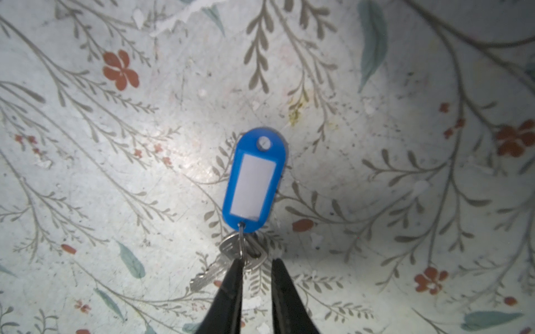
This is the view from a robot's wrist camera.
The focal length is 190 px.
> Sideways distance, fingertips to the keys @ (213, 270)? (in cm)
left 2.4 cm
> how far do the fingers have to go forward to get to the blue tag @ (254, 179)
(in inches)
about 0.5 in
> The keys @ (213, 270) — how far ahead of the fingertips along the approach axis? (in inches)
about 0.3 in
